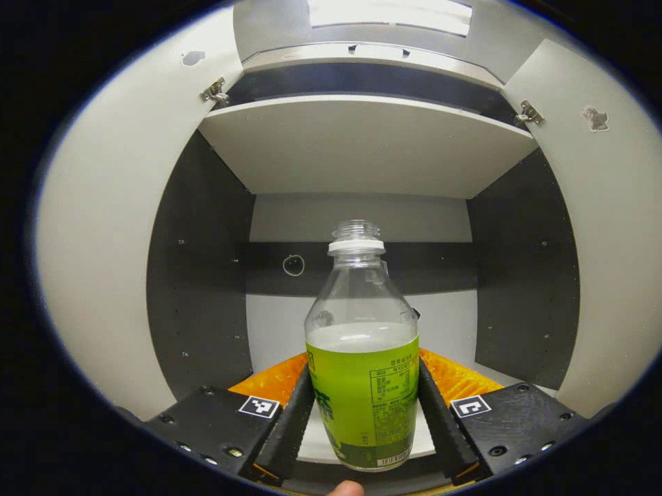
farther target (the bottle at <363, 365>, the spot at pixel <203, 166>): the spot at pixel <203, 166>
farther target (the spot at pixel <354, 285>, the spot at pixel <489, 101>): the spot at pixel <489, 101>
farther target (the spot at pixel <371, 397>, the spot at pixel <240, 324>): the spot at pixel <240, 324>
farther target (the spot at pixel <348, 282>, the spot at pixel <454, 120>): the spot at pixel <454, 120>
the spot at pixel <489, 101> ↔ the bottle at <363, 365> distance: 50 cm
